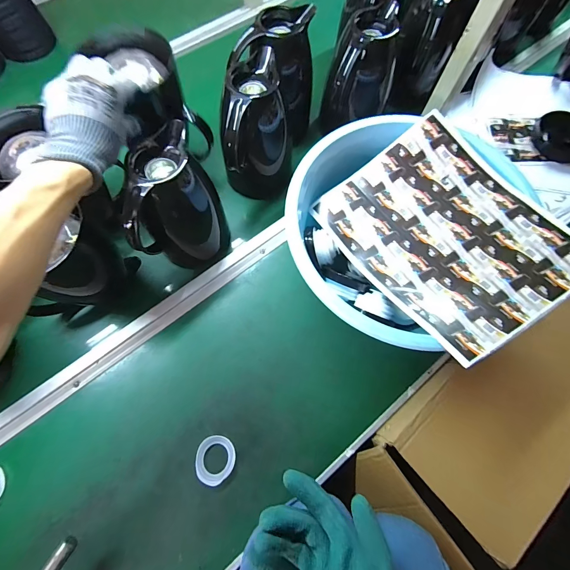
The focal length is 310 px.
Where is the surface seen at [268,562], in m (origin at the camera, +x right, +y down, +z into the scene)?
(-0.016, 0.267, 0.299)

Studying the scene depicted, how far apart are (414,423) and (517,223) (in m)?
0.328

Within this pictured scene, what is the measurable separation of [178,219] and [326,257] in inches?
9.41

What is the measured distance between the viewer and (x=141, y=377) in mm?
483

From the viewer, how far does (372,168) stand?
52.1 centimetres

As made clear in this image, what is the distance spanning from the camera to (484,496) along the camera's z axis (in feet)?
1.542

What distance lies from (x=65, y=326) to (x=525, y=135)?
3.242 feet

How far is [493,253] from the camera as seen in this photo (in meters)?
0.442

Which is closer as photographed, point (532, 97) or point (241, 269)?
point (241, 269)

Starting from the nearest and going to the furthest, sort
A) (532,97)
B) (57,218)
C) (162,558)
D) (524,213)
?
1. (57,218)
2. (162,558)
3. (524,213)
4. (532,97)

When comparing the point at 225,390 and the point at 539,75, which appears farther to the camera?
the point at 539,75

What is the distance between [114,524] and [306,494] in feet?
0.967

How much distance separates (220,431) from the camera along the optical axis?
0.465m

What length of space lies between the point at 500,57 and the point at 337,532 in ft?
3.487

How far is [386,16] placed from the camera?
0.513m

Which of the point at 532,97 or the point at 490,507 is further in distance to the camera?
the point at 532,97

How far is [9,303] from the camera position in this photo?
242mm

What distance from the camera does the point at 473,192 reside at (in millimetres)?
482

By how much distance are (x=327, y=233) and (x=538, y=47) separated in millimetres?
822

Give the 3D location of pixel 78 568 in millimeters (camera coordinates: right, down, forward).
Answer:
(-269, 370, 404)

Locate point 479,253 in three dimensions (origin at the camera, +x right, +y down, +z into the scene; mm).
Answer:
(279, -46, 446)

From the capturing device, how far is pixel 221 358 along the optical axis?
1.644 ft

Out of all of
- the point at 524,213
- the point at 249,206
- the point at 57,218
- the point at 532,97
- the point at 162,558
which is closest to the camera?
the point at 57,218
